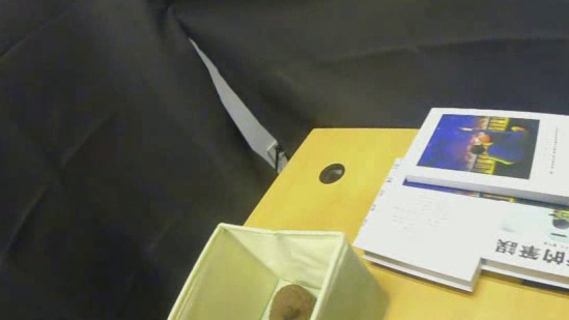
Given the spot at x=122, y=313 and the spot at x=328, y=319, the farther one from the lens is the spot at x=122, y=313.
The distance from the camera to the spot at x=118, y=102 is 84 cm.
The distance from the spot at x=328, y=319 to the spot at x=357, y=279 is 7 cm.
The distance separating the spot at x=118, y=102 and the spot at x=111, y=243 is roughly 43 cm.
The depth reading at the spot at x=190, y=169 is 99 cm.
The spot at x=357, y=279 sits 33 cm from the camera.
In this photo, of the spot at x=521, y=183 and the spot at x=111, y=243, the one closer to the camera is the spot at x=521, y=183.
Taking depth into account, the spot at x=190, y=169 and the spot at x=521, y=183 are 86 cm apart.
